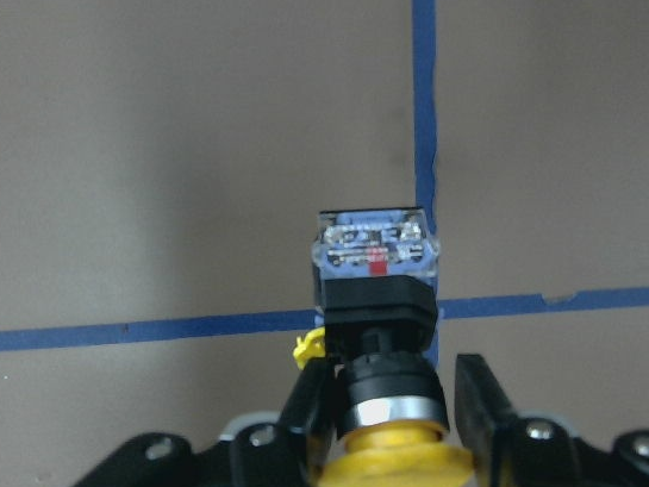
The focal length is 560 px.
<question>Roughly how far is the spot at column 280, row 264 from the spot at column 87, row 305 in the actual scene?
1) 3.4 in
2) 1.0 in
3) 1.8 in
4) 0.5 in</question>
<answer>1</answer>
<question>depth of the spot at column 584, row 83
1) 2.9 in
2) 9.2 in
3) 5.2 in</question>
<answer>2</answer>
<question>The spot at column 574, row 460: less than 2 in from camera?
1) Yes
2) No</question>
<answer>2</answer>
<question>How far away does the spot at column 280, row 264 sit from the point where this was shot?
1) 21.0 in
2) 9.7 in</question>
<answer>2</answer>
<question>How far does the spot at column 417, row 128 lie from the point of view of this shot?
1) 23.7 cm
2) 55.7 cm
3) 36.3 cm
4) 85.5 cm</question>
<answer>1</answer>
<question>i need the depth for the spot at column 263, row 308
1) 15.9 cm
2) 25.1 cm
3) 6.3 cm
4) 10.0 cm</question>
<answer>2</answer>
